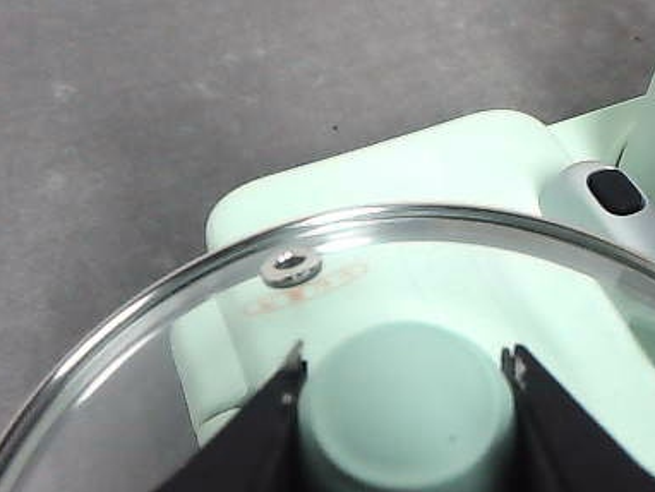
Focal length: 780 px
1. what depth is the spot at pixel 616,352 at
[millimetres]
159 mm
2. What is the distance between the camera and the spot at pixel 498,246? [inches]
7.1 in
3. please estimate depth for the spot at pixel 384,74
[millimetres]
494 mm
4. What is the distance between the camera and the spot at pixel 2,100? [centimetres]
48.2 cm
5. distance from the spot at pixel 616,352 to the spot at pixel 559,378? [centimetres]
1.3 cm
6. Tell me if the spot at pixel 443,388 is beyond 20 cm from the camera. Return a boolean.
false
